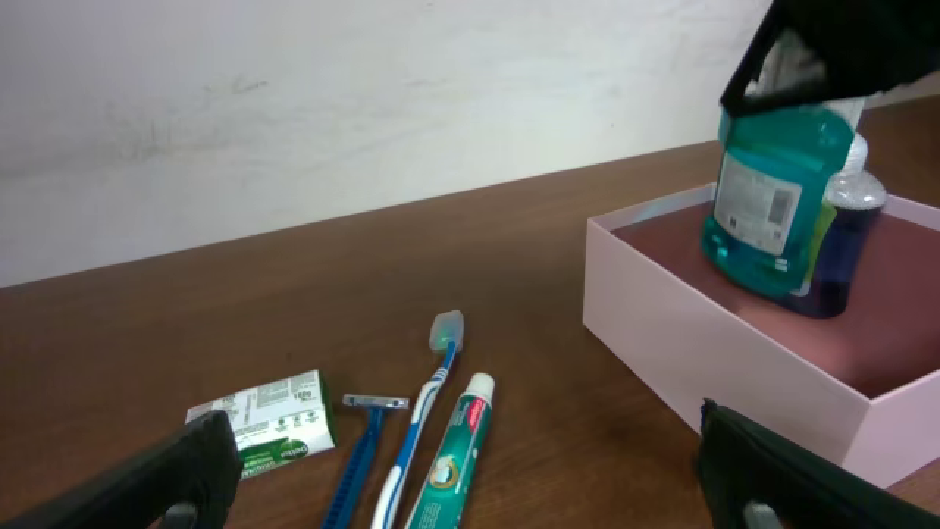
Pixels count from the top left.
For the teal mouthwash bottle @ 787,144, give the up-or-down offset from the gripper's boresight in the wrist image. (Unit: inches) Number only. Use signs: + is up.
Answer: 0.5
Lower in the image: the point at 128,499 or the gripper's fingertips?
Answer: The point at 128,499
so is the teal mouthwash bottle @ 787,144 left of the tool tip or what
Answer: No
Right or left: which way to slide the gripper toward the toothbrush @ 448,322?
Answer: left
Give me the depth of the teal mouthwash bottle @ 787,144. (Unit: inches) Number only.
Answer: 11.1
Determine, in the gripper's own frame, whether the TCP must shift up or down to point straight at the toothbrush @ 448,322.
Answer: down
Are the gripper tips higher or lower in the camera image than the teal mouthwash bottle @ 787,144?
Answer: Lower
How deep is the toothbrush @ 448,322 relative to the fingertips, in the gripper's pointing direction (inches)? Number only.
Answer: 9.8
